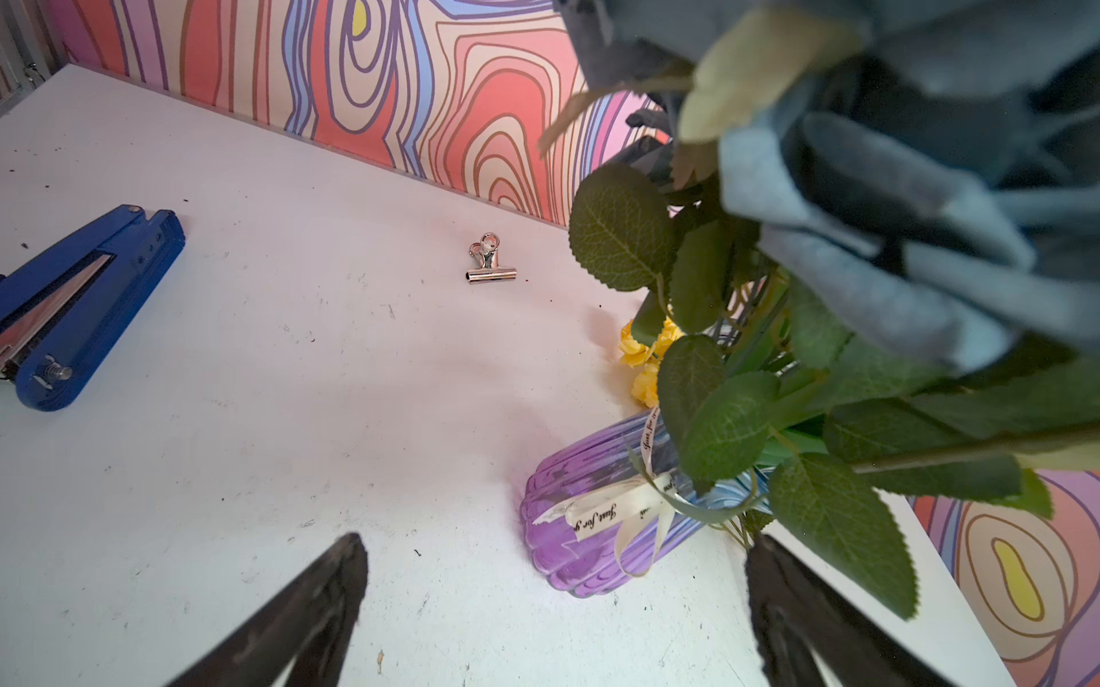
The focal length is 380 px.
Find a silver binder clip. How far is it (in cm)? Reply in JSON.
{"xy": [483, 251], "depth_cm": 46.5}
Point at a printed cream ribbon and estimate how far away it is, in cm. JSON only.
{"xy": [628, 502], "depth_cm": 19.4}
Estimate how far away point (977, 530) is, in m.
0.600
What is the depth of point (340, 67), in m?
0.434
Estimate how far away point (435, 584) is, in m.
0.275
